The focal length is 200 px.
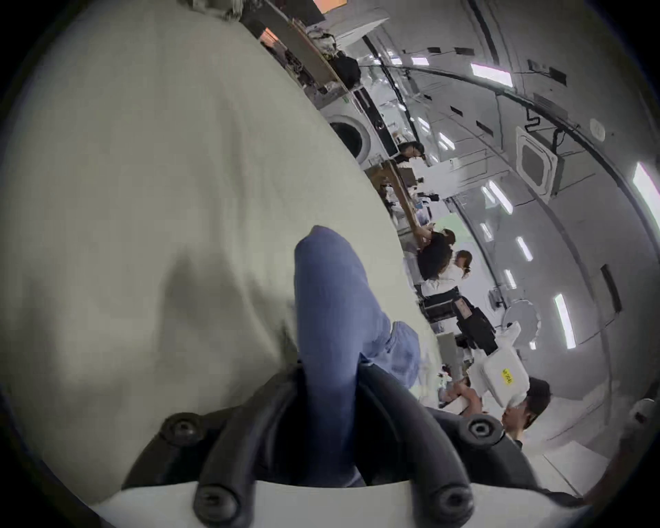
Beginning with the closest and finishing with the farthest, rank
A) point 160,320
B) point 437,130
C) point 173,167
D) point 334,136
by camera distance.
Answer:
point 160,320 → point 173,167 → point 334,136 → point 437,130

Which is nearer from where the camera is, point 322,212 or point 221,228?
point 221,228

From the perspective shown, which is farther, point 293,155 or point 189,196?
point 293,155

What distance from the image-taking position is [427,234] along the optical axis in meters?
1.745

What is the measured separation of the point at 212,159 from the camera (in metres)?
0.135

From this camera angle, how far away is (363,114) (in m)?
1.011

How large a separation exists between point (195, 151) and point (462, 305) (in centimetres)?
44.4

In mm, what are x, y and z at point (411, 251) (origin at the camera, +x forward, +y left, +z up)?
(1975, -868, 145)

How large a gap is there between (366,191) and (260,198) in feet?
2.334

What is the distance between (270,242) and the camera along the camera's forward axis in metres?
0.177

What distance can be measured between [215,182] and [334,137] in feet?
2.409

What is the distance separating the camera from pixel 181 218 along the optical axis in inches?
4.06

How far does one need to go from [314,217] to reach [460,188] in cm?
772.8

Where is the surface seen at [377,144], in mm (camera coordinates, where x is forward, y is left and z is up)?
(1199, -338, 851)

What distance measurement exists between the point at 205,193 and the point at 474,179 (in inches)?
315.26

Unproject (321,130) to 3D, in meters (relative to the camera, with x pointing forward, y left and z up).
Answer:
(0.531, 0.029, 0.427)

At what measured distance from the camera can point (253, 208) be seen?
0.555ft

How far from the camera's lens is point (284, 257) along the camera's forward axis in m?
0.189

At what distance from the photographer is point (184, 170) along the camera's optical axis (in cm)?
10.9

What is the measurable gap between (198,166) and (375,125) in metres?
1.338

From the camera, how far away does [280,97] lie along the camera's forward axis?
12.58 inches

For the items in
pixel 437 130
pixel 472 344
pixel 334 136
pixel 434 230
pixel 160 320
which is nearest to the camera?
pixel 160 320

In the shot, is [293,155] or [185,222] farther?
[293,155]
